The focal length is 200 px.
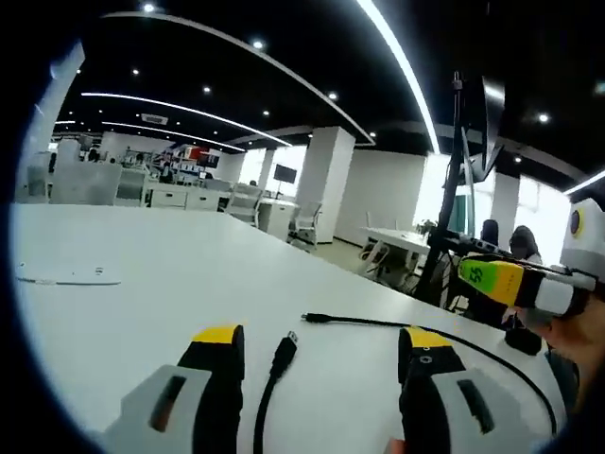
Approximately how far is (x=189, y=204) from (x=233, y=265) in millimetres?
1946

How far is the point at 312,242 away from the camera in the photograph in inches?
154.67

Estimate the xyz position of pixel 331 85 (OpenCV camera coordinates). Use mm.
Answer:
(216, -2535, 2773)

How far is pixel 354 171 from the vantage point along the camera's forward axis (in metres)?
5.162

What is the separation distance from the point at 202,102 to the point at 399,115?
4.583 meters

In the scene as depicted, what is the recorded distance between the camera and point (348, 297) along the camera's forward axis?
32.8cm

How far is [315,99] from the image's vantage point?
3338mm

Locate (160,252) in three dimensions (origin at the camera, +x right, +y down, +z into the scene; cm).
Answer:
(-30.3, 3.8, 29.1)

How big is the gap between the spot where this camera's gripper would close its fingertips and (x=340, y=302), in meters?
0.195

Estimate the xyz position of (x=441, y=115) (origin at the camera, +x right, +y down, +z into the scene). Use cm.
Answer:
(205.6, -194.0, 244.0)

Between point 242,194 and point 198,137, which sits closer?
point 242,194

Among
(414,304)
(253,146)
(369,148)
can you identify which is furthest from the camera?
(253,146)

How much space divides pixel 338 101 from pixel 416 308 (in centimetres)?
397.2

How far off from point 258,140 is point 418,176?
4583mm

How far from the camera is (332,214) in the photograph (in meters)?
4.349

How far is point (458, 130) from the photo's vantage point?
1.475ft

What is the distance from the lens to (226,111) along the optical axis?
411.1 cm

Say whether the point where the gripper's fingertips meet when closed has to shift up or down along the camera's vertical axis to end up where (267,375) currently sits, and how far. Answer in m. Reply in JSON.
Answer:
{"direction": "down", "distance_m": 0.071}

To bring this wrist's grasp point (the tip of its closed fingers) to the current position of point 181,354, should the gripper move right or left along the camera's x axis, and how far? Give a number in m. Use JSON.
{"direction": "left", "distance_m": 0.118}

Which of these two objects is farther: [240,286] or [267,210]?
[267,210]

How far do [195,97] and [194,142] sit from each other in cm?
234.9

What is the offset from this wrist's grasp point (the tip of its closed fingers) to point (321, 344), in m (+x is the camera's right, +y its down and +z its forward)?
(0.006, 0.072, 0.069)

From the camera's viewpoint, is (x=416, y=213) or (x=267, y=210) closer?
(x=267, y=210)

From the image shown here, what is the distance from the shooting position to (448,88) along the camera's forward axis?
175.7 centimetres

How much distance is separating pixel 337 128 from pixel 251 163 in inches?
118.18

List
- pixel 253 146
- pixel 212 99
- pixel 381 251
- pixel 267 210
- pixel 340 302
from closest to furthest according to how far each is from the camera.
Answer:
pixel 340 302 → pixel 381 251 → pixel 267 210 → pixel 212 99 → pixel 253 146

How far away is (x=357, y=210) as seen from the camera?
5074 mm
